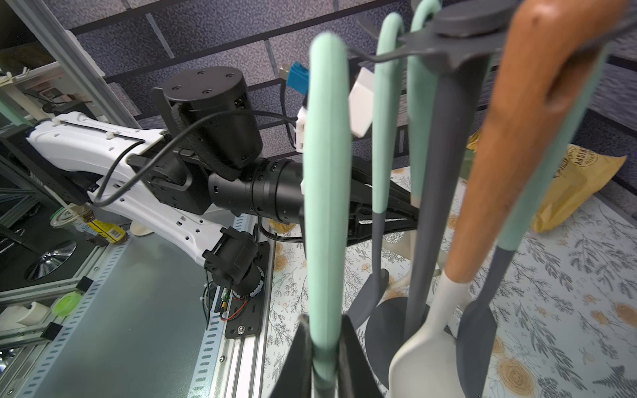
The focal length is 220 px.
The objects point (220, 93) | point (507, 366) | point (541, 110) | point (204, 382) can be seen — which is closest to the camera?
point (541, 110)

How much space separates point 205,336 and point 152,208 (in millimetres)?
254

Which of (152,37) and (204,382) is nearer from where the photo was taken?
(204,382)

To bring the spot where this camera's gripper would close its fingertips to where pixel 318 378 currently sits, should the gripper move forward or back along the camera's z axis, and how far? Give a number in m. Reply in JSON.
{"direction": "back", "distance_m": 0.018}

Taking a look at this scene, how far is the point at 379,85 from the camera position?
0.109m

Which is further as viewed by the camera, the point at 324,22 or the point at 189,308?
the point at 189,308

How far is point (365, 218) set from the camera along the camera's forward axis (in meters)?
0.191

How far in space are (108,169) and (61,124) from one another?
0.098 meters

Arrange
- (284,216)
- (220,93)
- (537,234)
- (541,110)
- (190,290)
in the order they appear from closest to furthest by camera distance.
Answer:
(541,110) < (220,93) < (284,216) < (537,234) < (190,290)

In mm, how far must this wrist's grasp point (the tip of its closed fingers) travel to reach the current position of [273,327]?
381

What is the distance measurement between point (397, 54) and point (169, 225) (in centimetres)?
40.1

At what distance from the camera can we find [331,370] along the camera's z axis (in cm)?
7.6

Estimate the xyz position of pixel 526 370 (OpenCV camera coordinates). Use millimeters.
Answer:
(288, 223, 313)

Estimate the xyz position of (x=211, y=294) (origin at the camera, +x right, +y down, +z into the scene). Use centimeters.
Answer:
(-24.2, 19.2, 49.0)

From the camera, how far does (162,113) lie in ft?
0.544

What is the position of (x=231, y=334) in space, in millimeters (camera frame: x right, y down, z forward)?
(-170, 236, 422)

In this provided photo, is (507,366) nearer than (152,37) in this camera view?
Yes

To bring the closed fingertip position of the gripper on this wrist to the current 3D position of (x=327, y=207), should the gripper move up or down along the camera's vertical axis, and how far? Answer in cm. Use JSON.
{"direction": "up", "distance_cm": 4.9}

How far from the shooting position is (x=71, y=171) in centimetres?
29.9

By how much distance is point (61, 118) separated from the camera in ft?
0.956

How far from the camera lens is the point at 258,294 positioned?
46.6 centimetres

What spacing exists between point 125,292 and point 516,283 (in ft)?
2.751

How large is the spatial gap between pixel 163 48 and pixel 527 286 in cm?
80.3

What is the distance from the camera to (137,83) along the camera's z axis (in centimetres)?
49.0

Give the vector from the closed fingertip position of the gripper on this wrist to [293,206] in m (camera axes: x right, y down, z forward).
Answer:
(-0.025, -0.046, 0.103)

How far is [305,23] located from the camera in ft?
1.467

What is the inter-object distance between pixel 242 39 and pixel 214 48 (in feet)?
0.203
